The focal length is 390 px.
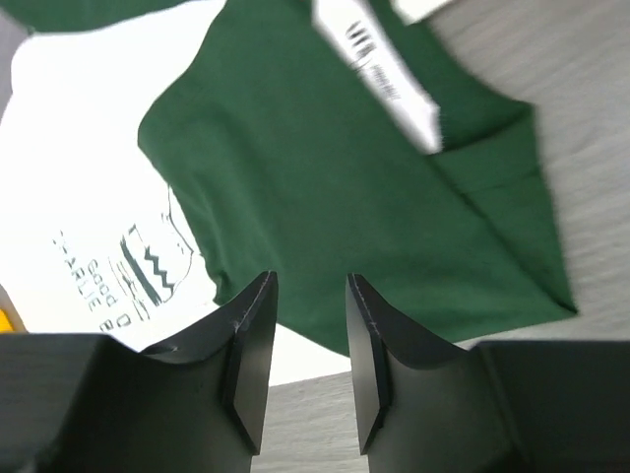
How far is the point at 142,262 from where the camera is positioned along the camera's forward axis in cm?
38.4

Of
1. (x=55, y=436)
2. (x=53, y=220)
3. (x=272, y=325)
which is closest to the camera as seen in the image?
(x=55, y=436)

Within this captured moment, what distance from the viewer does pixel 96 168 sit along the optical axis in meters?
0.386

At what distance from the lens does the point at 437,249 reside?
23.0 centimetres

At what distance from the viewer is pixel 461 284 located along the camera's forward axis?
0.744 feet

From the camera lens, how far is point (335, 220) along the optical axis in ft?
0.868

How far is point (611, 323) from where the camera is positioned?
201 mm

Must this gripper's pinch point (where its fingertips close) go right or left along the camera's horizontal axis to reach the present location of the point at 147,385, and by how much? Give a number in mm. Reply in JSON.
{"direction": "left", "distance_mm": 17}

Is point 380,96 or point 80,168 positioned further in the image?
point 80,168

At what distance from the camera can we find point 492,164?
0.664 feet

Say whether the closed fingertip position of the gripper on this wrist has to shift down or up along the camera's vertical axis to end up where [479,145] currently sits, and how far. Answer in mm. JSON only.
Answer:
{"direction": "up", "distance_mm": 66}

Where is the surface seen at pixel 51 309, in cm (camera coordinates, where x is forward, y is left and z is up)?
(50.9, 35.4, -9.9)

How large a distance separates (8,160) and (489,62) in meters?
0.546

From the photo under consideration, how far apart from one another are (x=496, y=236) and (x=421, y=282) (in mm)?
52

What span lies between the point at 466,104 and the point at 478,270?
0.303ft

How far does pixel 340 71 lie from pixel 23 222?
0.476 metres

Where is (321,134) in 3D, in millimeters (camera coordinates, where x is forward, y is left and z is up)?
(255, -3, 67)

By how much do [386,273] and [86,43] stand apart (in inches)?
13.37

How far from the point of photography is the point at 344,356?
0.289 metres

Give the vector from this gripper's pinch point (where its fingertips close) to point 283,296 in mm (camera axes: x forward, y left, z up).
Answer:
(152, 23, -29)

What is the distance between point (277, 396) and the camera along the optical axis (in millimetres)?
338

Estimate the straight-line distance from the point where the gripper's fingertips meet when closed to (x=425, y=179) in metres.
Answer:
0.111

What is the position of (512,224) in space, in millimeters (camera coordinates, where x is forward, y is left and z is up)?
(208, -106, 6)

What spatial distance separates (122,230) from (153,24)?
19.4 cm

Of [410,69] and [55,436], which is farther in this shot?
[410,69]

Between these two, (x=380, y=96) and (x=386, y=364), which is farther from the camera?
(x=380, y=96)

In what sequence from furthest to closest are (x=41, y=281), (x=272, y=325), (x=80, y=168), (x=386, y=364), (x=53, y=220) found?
(x=41, y=281) > (x=53, y=220) > (x=80, y=168) > (x=272, y=325) > (x=386, y=364)
